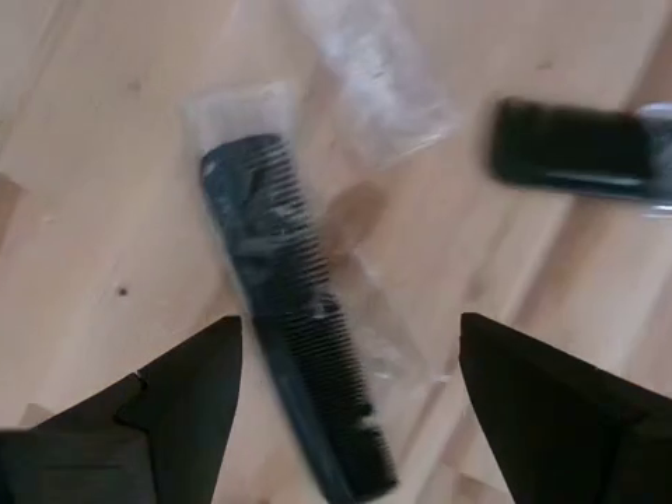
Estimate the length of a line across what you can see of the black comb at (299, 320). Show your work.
Real size ~ 3.0 cm
Opposite edges: (256, 335), (341, 306)
Size in pixels = sqrt((341 - 256)**2 + (335 - 306)**2) = 90 px
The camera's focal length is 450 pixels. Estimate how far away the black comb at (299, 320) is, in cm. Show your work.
Depth = focal length * real size / size in pixels = 450 * 3.0 / 90 = 15.0 cm
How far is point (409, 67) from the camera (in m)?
0.154
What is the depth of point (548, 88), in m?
0.157
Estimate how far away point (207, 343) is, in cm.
8.7
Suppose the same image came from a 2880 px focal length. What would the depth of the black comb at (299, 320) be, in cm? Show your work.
Depth = focal length * real size / size in pixels = 2880 * 3.0 / 90 = 96.0 cm
